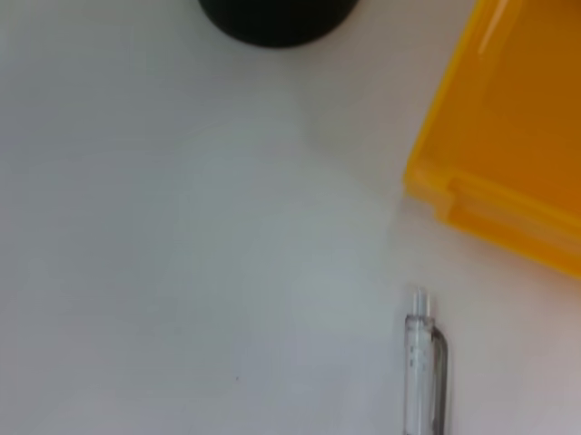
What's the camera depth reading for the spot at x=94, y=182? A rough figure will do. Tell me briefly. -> Looks like 24 centimeters.
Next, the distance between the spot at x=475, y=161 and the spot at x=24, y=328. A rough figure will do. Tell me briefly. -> Roughly 20 centimeters in a straight line.
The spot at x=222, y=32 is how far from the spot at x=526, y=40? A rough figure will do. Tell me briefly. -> 14 centimeters or so.
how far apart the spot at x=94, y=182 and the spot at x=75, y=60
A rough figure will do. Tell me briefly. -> Approximately 6 centimeters.
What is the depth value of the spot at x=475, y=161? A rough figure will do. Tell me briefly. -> It's 23 centimeters away.
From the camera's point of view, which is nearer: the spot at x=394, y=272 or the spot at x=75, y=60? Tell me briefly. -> The spot at x=394, y=272, I think.
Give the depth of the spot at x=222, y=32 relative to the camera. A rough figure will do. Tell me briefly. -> 26 centimeters or so.
